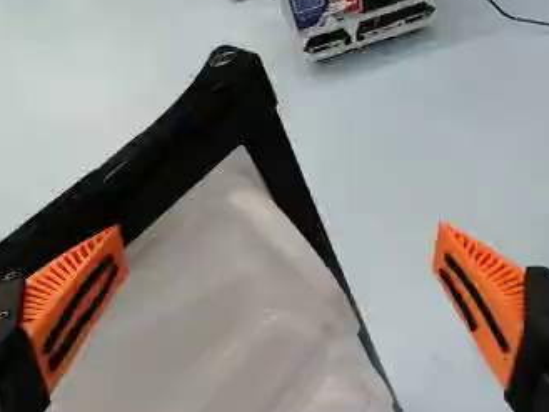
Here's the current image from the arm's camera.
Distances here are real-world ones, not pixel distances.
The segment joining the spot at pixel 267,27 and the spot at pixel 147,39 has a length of 0.80 m.
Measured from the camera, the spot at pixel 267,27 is 1.87 m away.
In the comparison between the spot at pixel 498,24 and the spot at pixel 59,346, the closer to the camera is the spot at pixel 59,346.
